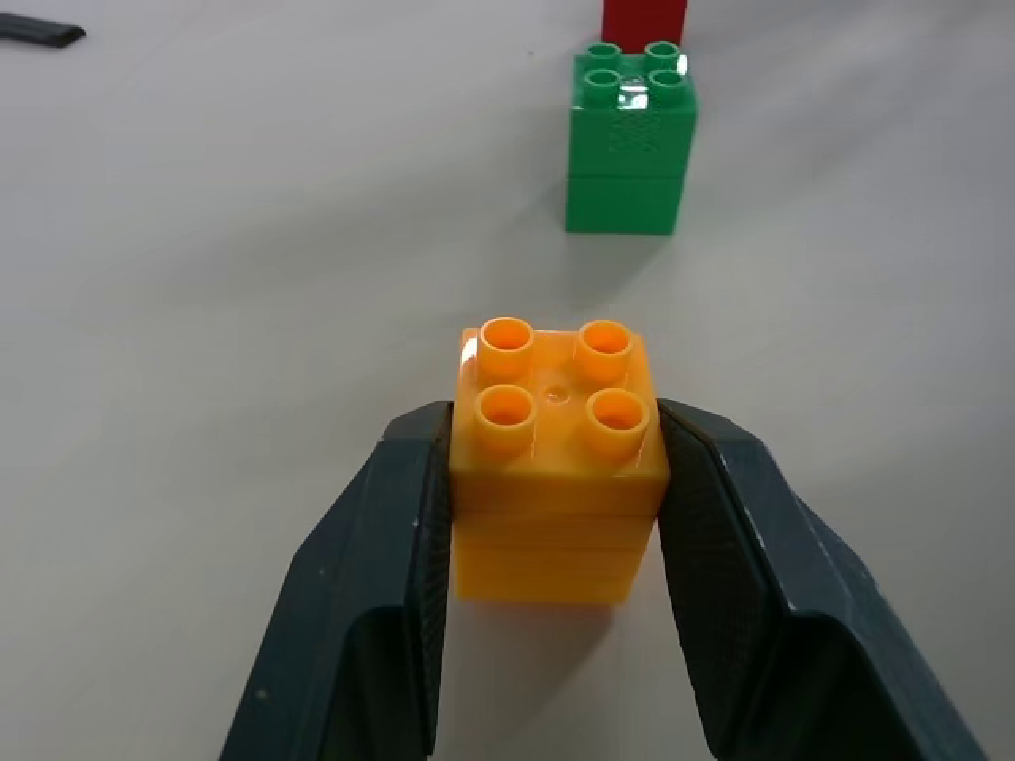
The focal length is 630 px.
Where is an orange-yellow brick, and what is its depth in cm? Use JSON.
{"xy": [555, 460], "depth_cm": 8.6}
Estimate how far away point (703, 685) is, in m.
0.077
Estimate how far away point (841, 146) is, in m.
0.193
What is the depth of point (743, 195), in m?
0.183
